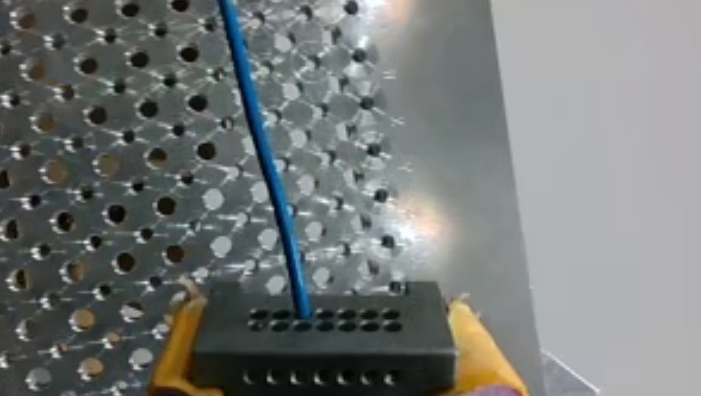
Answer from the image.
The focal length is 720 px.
Prompt: How far into the scene is point (635,118), counting from the camera (inches)? Return JSON.
Response: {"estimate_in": 14}

Prompt: How far into the scene is point (194,79), counting from the camera (inches)? Return JSON.
Response: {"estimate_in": 11}

Prompt: How far into the scene is point (256,227), counting from the camera (inches)? Return JSON.
Response: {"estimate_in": 12}

Prompt: How far into the scene is point (697,232), counting from the camera (inches)? Return JSON.
Response: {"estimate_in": 14}

